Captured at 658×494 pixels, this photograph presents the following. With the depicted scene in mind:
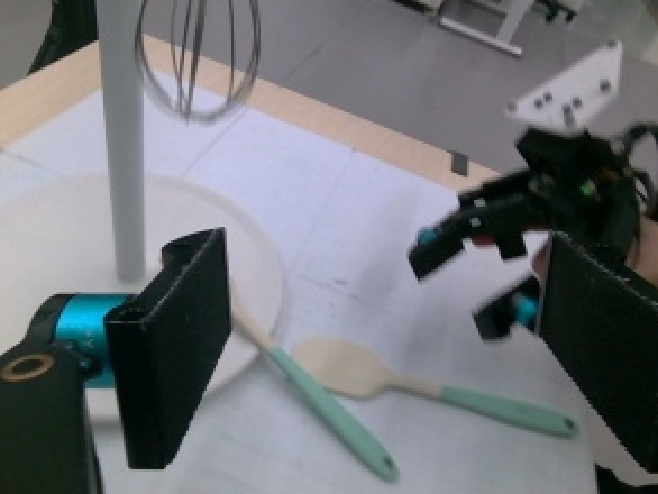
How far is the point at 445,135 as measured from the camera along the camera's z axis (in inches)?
71.09

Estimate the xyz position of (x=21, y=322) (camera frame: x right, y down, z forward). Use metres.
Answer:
(-0.182, 0.044, 0.290)

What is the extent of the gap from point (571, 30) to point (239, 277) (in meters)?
3.638

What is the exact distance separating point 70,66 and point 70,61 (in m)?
0.011

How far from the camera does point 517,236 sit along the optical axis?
0.320 m

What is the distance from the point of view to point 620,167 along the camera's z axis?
263 millimetres

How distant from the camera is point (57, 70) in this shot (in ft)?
1.706

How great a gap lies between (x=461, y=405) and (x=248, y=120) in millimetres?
345

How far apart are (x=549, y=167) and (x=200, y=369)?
0.248m

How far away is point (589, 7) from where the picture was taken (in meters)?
3.803

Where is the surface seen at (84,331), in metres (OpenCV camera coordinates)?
(-0.038, 0.013, 0.076)

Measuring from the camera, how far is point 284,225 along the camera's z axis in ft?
1.364

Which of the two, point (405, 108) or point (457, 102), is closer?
point (405, 108)

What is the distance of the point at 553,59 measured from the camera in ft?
8.912

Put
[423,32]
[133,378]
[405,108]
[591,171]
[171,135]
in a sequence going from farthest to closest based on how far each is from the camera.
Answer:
[423,32]
[405,108]
[171,135]
[591,171]
[133,378]

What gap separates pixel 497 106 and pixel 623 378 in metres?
2.219

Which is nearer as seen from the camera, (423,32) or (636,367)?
(636,367)

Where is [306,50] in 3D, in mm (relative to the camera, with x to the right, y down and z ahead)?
(-92, -810, 1996)

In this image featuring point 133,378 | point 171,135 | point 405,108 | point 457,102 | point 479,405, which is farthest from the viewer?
point 457,102

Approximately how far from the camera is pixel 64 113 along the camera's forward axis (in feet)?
1.460

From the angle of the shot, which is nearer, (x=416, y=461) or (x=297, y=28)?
(x=416, y=461)

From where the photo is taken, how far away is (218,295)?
9.6 centimetres

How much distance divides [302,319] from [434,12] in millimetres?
2696
